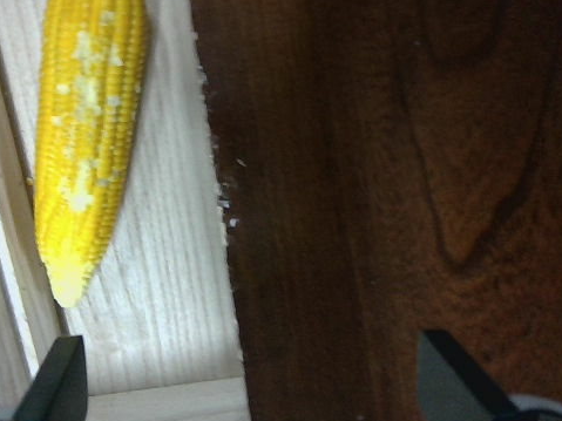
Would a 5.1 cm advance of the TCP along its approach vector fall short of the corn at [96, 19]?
yep
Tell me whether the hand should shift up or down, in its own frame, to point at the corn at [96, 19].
up
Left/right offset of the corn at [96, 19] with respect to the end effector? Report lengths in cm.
6.4 cm to the left
